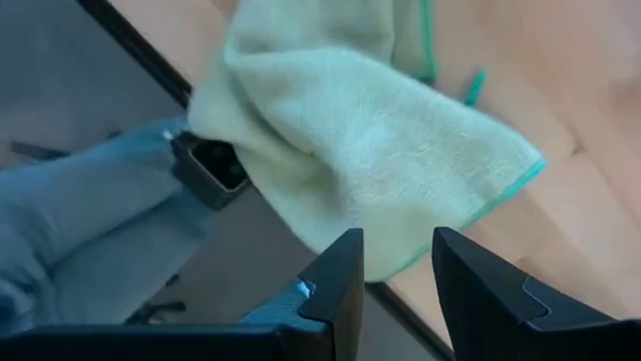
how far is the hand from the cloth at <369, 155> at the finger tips around 10.9 cm
